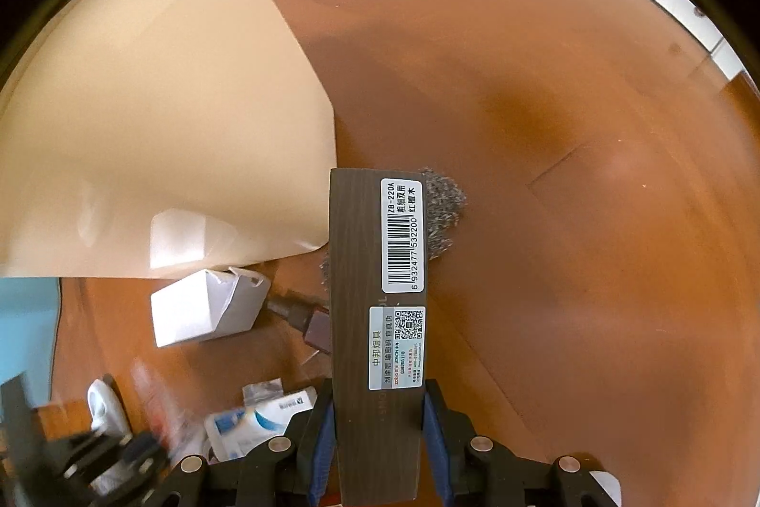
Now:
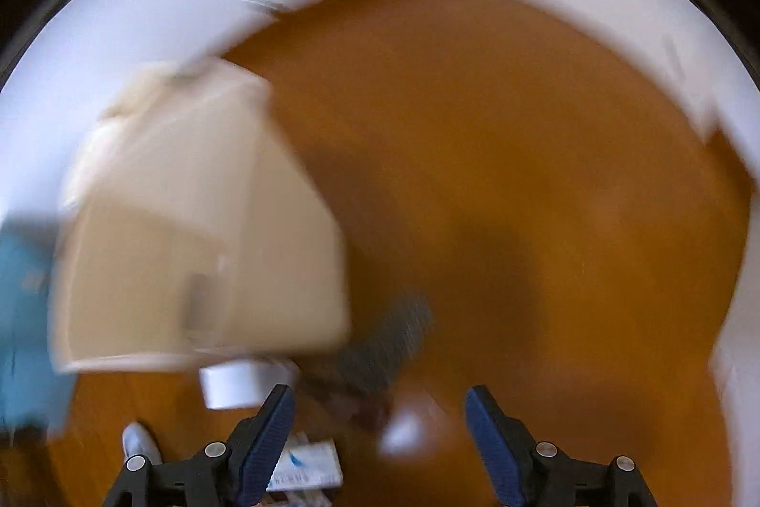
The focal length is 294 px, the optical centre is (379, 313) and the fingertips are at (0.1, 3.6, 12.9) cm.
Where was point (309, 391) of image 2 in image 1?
[282, 314]
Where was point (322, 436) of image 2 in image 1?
[301, 383]
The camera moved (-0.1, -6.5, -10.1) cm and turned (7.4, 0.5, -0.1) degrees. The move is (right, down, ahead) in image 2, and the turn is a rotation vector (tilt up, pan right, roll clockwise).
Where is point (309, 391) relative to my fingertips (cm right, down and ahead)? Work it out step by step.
Same point in image 1: (282, 314)
Lens distortion: too large to triangulate
Depth by eye: about 36.5 cm
Right of the camera: about -9.1 cm
Down from the camera: about 10.2 cm
Offset = (right, down, depth) - fingertips = (-9.1, 10.2, 36.5) - (0.1, 3.6, 12.9) = (-9.2, 6.6, 23.6) cm
Would the fingertips close on that exact spot? no
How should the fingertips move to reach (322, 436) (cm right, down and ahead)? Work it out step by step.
Same point in image 1: (301, 383)
Lens distortion: too large to triangulate
Depth by eye: about 35.5 cm
Right of the camera: about -7.4 cm
Down from the camera: about 16.1 cm
Offset = (right, down, depth) - fingertips = (-7.4, 16.1, 35.5) - (0.1, 3.6, 12.9) = (-7.5, 12.5, 22.6) cm
Would the fingertips close on that exact spot? no
